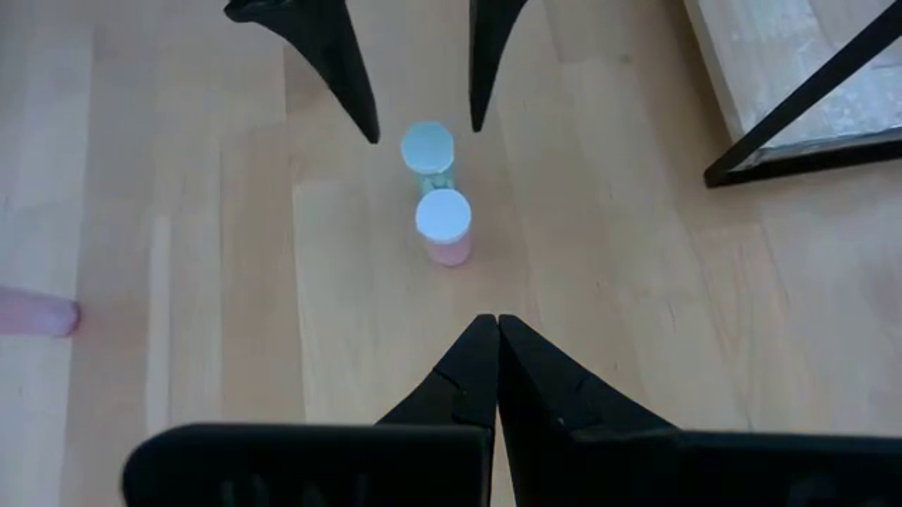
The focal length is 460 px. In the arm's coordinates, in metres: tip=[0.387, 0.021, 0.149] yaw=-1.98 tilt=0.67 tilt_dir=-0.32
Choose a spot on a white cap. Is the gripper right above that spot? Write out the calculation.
White cap: at (443, 209)
Spot straight below the gripper: (493, 378)
Error right in the image ~ -0.023 m
Error up in the image ~ 0.075 m
Image right, in the arm's axes = (cos(yaw), sin(yaw)) = (cos(-1.98), sin(-1.98)) = (-0.398, -0.917)
Image up, in the arm's axes = (-sin(yaw), cos(yaw)) = (0.917, -0.398)
Move = error right * image right + error up * image up = -0.023 * (-0.398, -0.917) + 0.075 * (0.917, -0.398) = (0.078, -0.009) m
Goal = tip + move = (0.387, 0.021) + (0.078, -0.009) = (0.465, 0.012) m
Length of the move = sqrt(0.078**2 + (-0.009)**2) = 0.079 m
Lined up (within 0.02 m)? 0.079 >= 0.02, so no
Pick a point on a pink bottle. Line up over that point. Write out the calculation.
Pink bottle: at (35, 314)
Spot straight below the gripper: (493, 378)
Error right in the image ~ -0.255 m
Error up in the image ~ 0.033 m
Image right, in the arm's axes = (cos(yaw), sin(yaw)) = (cos(-1.98), sin(-1.98)) = (-0.398, -0.917)
Image up, in the arm's axes = (-sin(yaw), cos(yaw)) = (0.917, -0.398)
Move = error right * image right + error up * image up = -0.255 * (-0.398, -0.917) + 0.033 * (0.917, -0.398) = (0.132, 0.221) m
Goal = tip + move = (0.387, 0.021) + (0.132, 0.221) = (0.519, 0.242) m
Length of the move = sqrt(0.132**2 + 0.221**2) = 0.257 m
Lined up already (within 0.02 m)? 0.257 >= 0.02, so no
